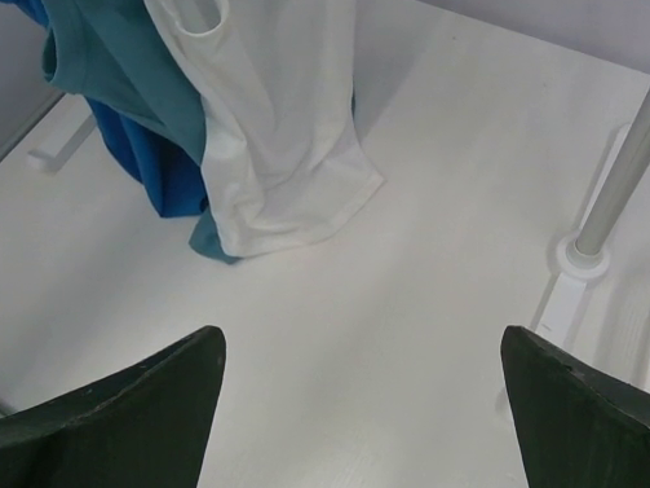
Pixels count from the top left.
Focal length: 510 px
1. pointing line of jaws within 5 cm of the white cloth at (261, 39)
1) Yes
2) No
2
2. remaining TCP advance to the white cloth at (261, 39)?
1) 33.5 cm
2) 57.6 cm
1
